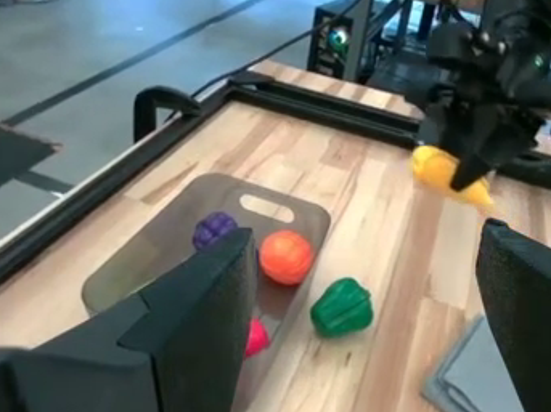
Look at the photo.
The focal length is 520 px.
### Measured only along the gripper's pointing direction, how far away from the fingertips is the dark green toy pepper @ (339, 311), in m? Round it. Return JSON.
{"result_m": 0.28}

